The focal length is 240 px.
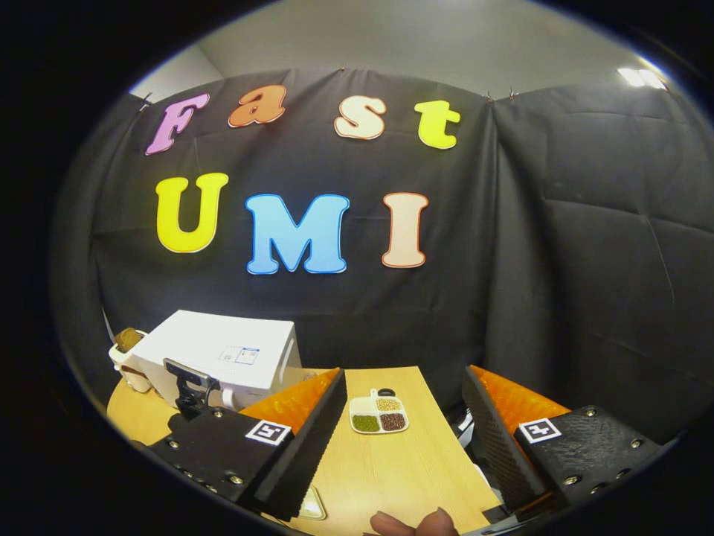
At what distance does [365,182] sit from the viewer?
0.757 metres

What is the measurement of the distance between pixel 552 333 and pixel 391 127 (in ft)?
3.254

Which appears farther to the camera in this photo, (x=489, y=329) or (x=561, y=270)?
(x=489, y=329)

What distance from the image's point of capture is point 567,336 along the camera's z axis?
0.484 metres

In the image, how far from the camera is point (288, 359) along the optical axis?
1.754 feet

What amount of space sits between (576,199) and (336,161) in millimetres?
780

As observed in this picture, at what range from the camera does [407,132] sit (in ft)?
2.437

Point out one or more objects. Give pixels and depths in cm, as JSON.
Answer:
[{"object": "sectioned food tray", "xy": [378, 414], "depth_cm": 51.6}]

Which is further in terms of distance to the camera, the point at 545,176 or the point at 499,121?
the point at 499,121

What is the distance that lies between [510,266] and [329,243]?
0.621m

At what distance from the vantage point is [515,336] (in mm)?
647

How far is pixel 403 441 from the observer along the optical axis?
426 millimetres

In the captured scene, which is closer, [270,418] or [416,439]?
[270,418]

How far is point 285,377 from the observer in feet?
1.601

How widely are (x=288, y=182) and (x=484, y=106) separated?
0.935 metres

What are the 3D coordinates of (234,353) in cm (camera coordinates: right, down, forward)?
(-29.1, 21.5, 46.5)

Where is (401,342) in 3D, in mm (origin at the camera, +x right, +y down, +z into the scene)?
(163, 318, 849)

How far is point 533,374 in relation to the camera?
1.858 ft
